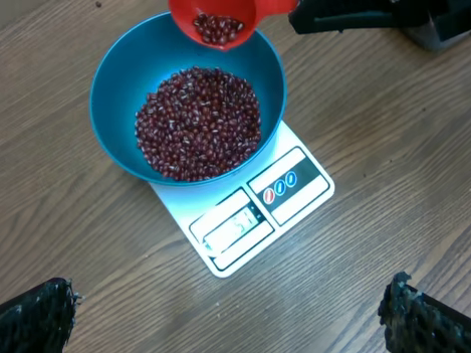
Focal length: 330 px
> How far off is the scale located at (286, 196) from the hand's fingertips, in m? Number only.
0.244
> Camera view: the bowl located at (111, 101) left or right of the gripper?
left
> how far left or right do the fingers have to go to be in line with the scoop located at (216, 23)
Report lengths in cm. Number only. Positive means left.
1.2
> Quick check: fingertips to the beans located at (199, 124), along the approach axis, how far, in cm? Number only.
23.7
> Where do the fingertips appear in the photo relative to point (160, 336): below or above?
above
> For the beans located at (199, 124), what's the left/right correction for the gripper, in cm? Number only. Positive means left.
3.2
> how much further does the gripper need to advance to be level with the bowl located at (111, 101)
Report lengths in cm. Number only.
23.5
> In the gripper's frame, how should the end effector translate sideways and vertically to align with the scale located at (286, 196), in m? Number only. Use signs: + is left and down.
[-0.055, 0.087]
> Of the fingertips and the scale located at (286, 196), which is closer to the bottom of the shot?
the fingertips
